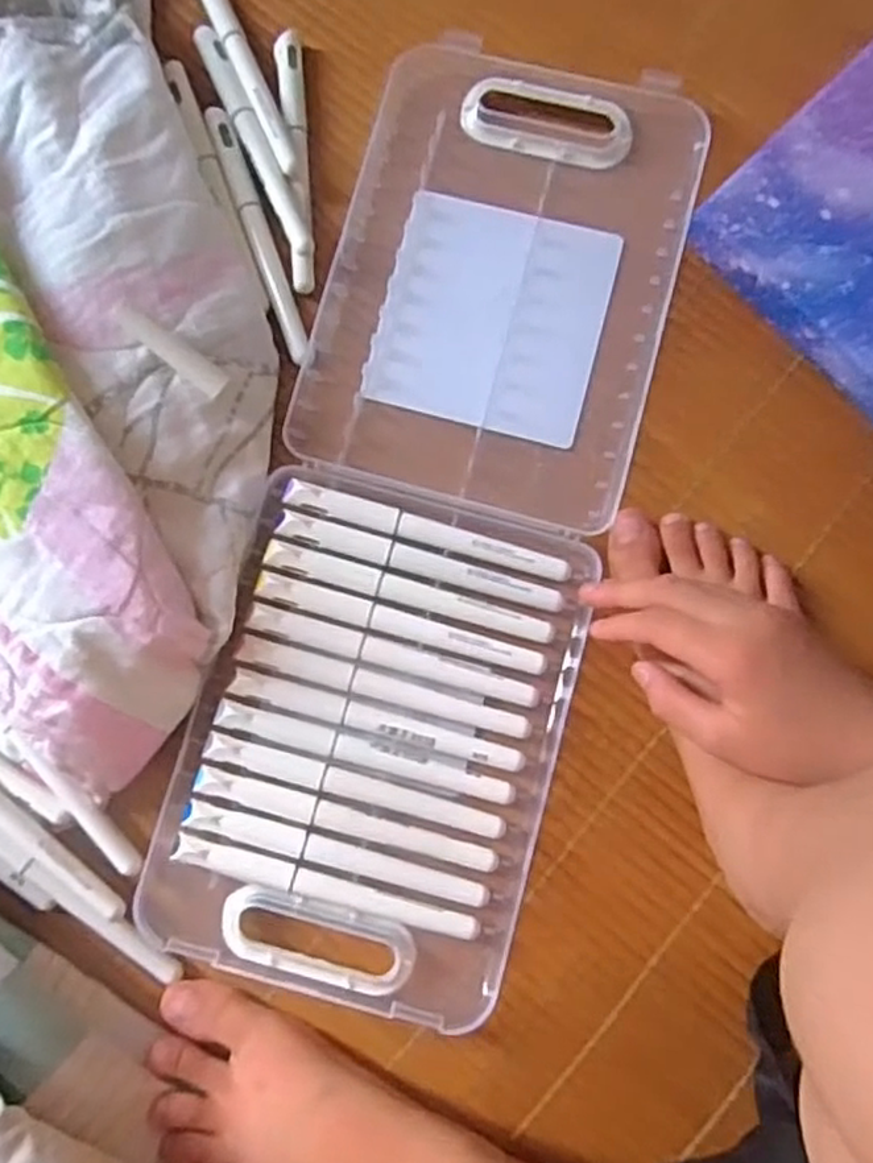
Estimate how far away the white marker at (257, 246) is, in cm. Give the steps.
Edges: (211, 106), (304, 361)
Real span across the view ≈ 12.8 cm
Apparent span = √((304 − 211)² + (361 − 106)²) = 271 px
Focal length ≈ 860 px
Depth = focal length × real span / apparent span = 860 × 12.8 / 271 = 40.6 cm
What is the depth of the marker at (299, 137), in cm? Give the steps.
Edges: (285, 29), (307, 294)
Real span across the view ≈ 12.7 cm
Apparent span = √((307 − 285)² + (294 − 29)²) = 266 px
Depth = focal length × real span / apparent span = 860 × 12.7 / 266 = 41.1 cm
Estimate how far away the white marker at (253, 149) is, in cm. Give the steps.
Edges: (199, 27), (307, 254)
Real span across the view ≈ 11.9 cm
Apparent span = √((307 − 199)² + (254 − 27)²) = 251 px
Depth = focal length × real span / apparent span = 860 × 11.9 / 251 = 40.8 cm
